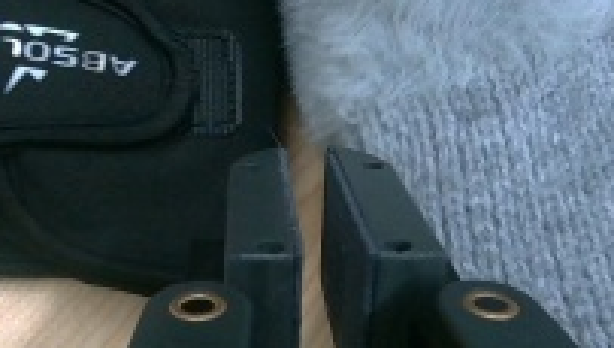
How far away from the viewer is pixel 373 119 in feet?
0.47

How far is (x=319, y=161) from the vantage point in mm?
162

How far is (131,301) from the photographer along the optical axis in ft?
0.46

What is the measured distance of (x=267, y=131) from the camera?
14.2cm

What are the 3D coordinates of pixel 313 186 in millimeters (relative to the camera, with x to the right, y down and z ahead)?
(1, 3, 161)

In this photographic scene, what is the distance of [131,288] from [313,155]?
0.183ft

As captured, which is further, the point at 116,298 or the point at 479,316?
the point at 116,298

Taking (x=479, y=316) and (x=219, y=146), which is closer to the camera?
(x=479, y=316)

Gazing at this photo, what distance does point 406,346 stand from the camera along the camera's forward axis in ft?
0.28

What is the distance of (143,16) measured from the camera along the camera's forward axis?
139 millimetres

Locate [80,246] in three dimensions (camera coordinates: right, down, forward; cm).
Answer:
(-4.5, 1.4, 12.6)

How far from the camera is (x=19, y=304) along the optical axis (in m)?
0.13

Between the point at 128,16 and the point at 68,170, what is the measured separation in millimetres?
36

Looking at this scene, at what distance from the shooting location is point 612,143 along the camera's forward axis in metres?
0.14

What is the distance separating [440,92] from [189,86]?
5.4cm

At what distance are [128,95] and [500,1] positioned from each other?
0.09 meters

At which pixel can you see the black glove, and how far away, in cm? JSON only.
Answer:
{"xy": [58, 37], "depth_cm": 13.3}

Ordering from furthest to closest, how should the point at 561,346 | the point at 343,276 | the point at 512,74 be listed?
the point at 512,74 → the point at 343,276 → the point at 561,346

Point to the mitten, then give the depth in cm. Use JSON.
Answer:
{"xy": [588, 83], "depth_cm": 15.7}
